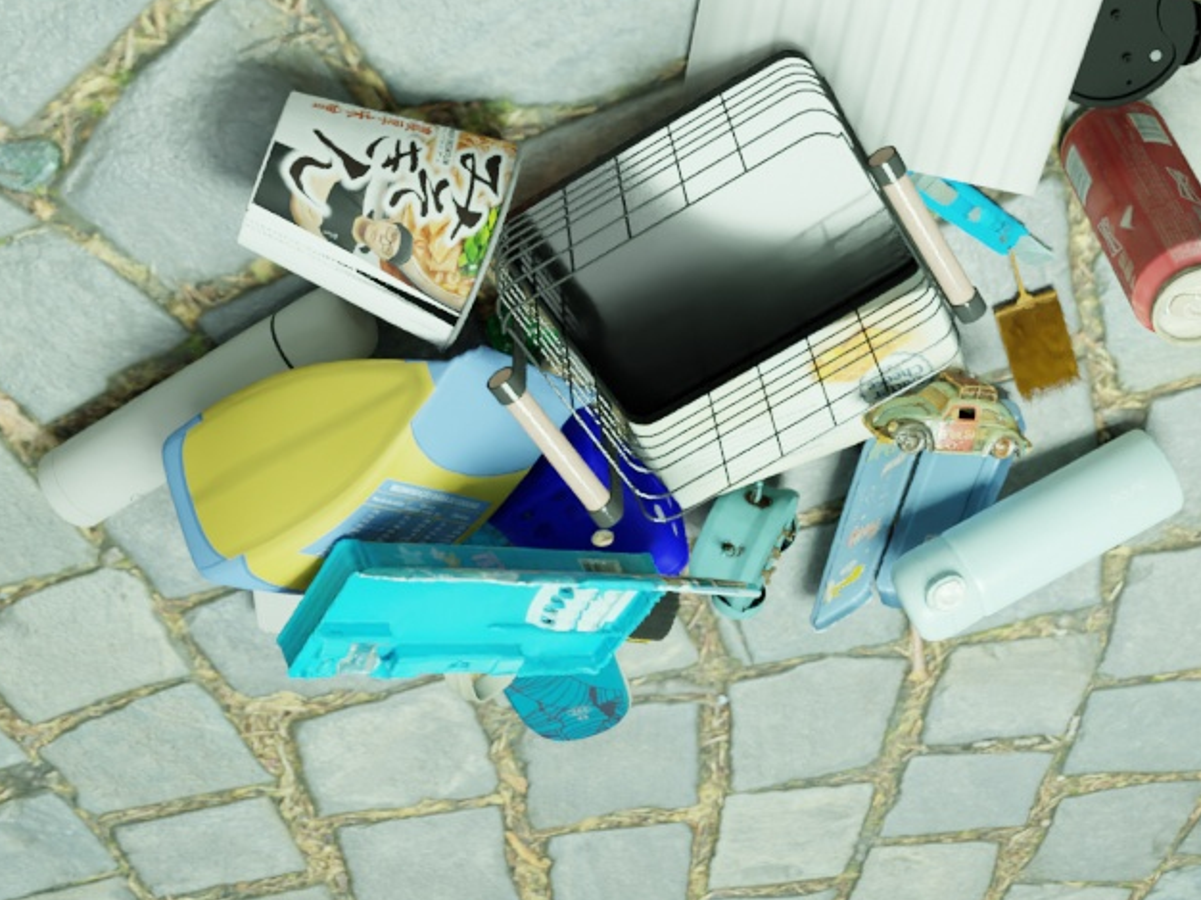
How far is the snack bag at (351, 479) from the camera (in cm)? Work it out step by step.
Edge pixels: (185, 542), (526, 433)
Real span ≈ 20.7 cm
Span in the image = sqrt((526 - 185)^2 + (542 - 433)^2) = 358 px
Focal length ≈ 1760 px
Depth = focal length * real span / span in the image = 1760 * 20.7 / 358 = 101.8 cm
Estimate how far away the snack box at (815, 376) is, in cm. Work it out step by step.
Edge pixels: (658, 479), (955, 322)
Real span ≈ 21.2 cm
Span in the image = sqrt((955 - 658)^2 + (479 - 322)^2) = 336 px
Depth = focal length * real span / span in the image = 1760 * 21.2 / 336 = 111.0 cm
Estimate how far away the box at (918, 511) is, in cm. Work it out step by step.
Edge pixels: (882, 440), (822, 629)
Real span ≈ 13.8 cm
Span in the image = sqrt((882 - 822)^2 + (629 - 440)^2) = 198 px
Depth = focal length * real span / span in the image = 1760 * 13.8 / 198 = 122.7 cm
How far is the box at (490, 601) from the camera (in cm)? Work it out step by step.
Edge pixels: (301, 598), (762, 595)
Real span ≈ 26.8 cm
Span in the image = sqrt((762 - 301)^2 + (598 - 595)^2) = 461 px
Depth = focal length * real span / span in the image = 1760 * 26.8 / 461 = 102.3 cm
